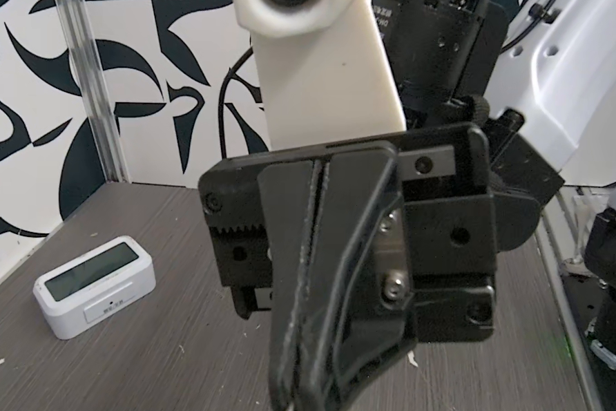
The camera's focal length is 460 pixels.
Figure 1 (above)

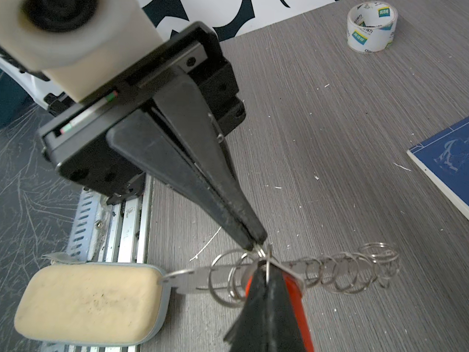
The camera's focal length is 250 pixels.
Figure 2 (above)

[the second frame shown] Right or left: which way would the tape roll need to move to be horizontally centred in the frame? left
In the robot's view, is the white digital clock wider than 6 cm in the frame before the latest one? yes
